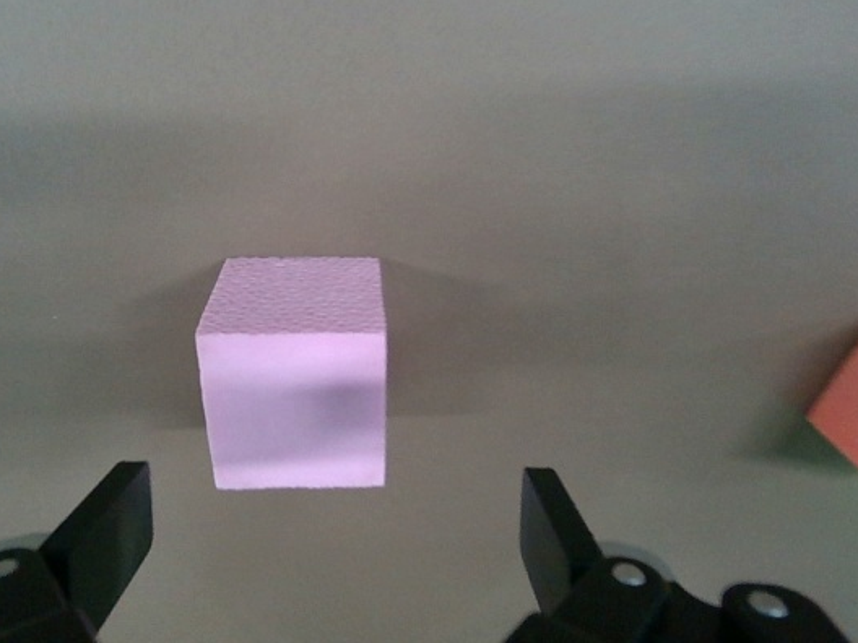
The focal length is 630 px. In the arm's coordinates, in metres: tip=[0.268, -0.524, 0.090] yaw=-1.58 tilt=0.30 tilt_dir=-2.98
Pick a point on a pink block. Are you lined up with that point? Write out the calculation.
Pink block: pixel (291, 335)
Going straight down, the gripper lands at: (337, 413)
Gap right in the image ≈ -0.012 m
Gap up in the image ≈ 0.029 m
Image right, in the arm's axes = (cos(yaw), sin(yaw)) = (cos(-1.58), sin(-1.58)) = (-0.009, -1.000)
Image up, in the arm's axes = (-sin(yaw), cos(yaw)) = (1.000, -0.009)
Move = gap right × image right + gap up × image up = -0.012 × (-0.009, -1.000) + 0.029 × (1.000, -0.009) = (0.029, 0.012) m
New position = tip + move = (0.268, -0.524) + (0.029, 0.012) = (0.297, -0.512) m
Length of the move = √(0.029² + 0.012²) = 0.031 m
Lined up (within 0.02 m)? 0.031 ≥ 0.02, so no
